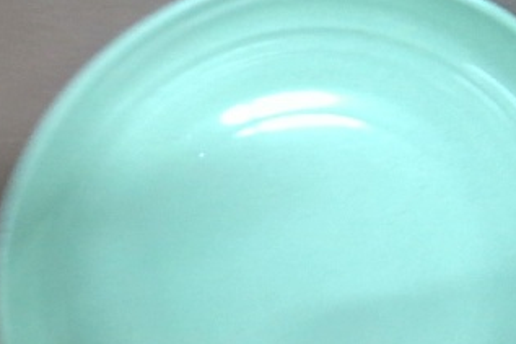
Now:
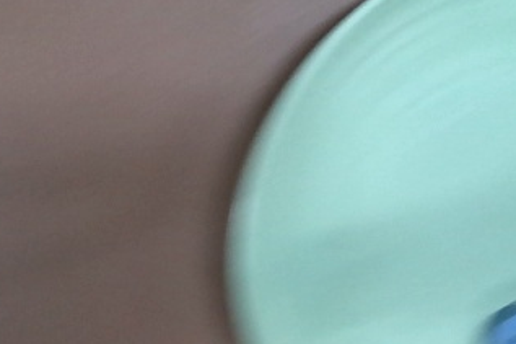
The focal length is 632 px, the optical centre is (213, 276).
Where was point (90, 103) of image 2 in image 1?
out of view
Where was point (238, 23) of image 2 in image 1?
[16, 53]
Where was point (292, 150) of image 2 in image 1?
[59, 190]
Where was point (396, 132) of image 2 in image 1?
[184, 177]
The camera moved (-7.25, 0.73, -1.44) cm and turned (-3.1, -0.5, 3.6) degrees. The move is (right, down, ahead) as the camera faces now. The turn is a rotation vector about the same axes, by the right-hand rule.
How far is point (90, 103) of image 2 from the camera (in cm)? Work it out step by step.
Match in image 1: out of view, so can't triangulate
Depth ≈ 21.3 cm
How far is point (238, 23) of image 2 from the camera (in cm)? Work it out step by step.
Match in image 1: (16, 53)
Lens distortion: small
With the camera's turn undone = (16, 53) rotated by (3.1, 0.5, -3.6) degrees = (3, 27)
Shift in x = 3 - 238 = -235 px
Pixels from centre = 3 - 213 = -210 px
Depth = (focal length · move right - pixels from centre · move ahead) / shift = (632 · (-7.25) - (-210) · (-1.44)) / (-235) = (-4582 - 302.4) / (-235) = -4884.4 / (-235) = 20.8 cm
